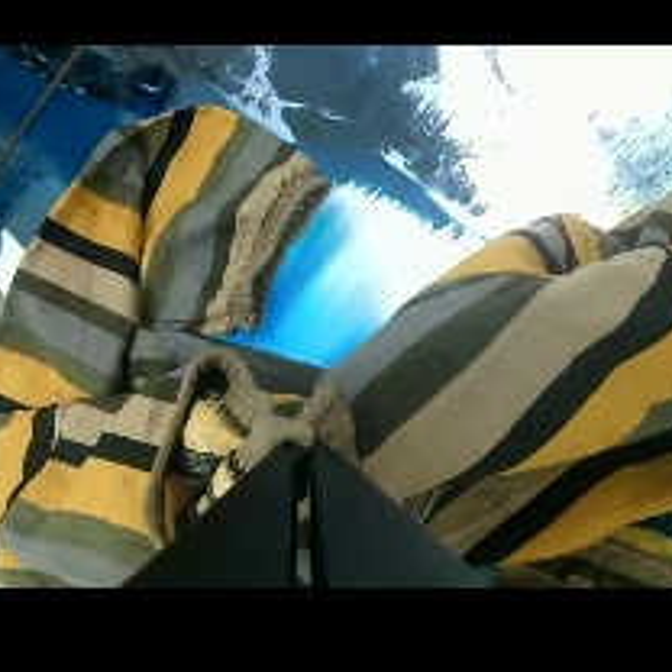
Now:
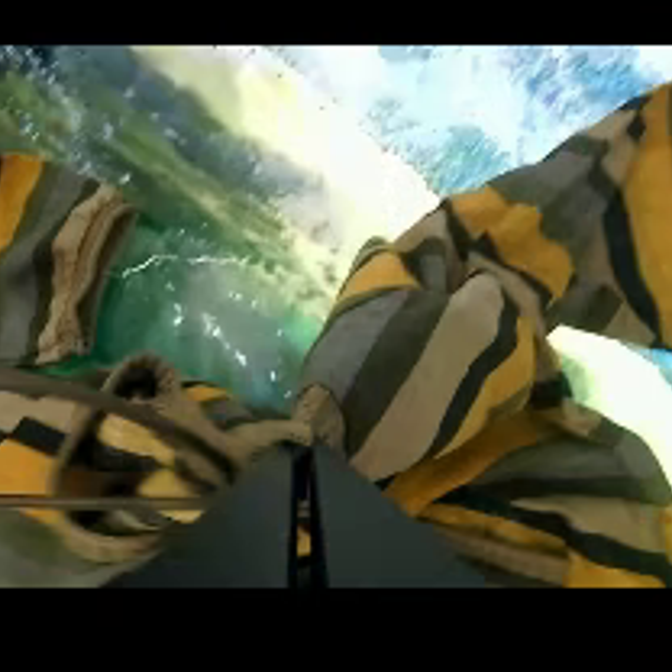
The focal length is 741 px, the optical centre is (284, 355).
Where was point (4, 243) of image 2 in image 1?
[189, 206]
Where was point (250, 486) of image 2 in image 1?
on the gripper
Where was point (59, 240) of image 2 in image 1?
[245, 206]
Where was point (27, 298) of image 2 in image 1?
[202, 263]
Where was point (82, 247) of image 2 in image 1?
[268, 217]
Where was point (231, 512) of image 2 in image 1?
on the gripper
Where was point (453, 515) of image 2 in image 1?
[649, 552]
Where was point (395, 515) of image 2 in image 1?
on the gripper
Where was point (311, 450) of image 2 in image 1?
on the gripper
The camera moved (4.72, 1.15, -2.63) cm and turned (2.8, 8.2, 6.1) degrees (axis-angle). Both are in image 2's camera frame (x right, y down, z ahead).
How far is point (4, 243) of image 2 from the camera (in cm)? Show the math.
Same point in image 1: (189, 206)
Lens distortion: small
Corrected for the turn = (189, 206) rotated by (-2.8, -8.2, -6.1) degrees = (66, 256)
Parallax in x = 66 - 4 = 62 px
Pixels from centre = 66 - 284 = -218 px
Depth = (focal length * move right - pixels from centre * move ahead) / parallax = (741 * 4.72 - (-218) * (-2.63)) / 62 = (3497.52 - 573.34) / 62 = 2924.18 / 62 = 47.2 cm
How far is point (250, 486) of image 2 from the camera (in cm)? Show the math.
Same point in image 1: it moves with the camera, so can't triangulate
Estimated depth ≈ 13.7 cm
